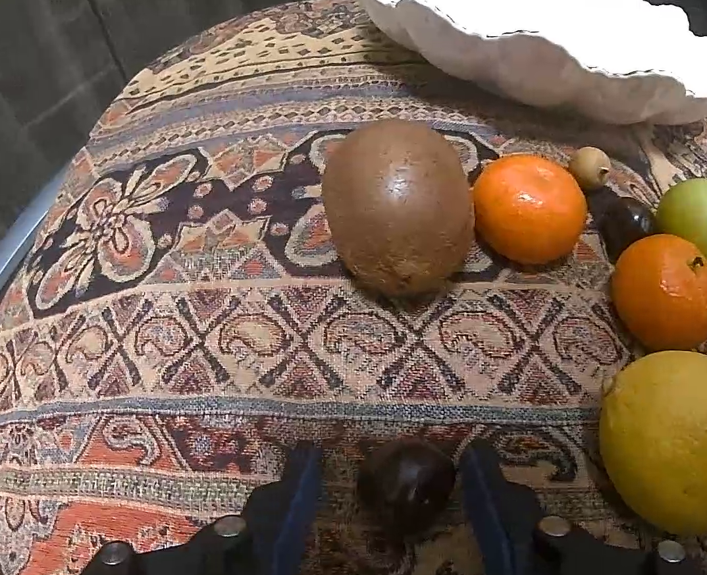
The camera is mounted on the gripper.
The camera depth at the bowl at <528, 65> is 15.7 cm.
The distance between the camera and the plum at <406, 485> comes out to 9.8 cm.
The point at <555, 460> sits 11.1 cm from the camera.
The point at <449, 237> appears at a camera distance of 12.3 cm.
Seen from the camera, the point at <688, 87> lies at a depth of 13.9 cm.
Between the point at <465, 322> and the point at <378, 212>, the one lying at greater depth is the point at <465, 322>.
